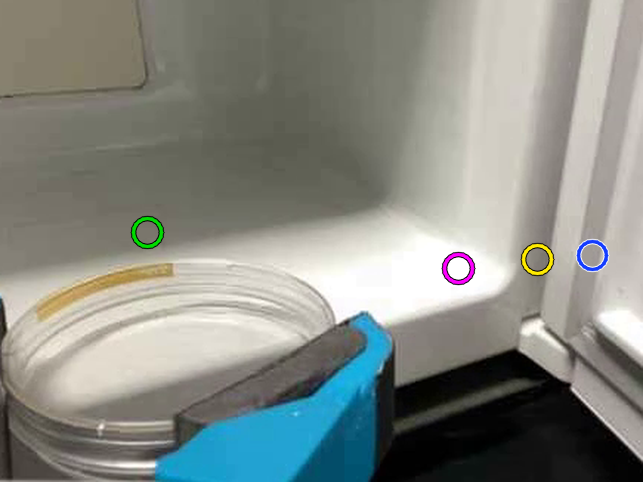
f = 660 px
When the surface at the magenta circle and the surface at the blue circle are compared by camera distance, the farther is the surface at the magenta circle.
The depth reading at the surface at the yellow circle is 10 in.
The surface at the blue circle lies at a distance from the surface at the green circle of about 8 in.
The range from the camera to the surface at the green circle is 13 in.
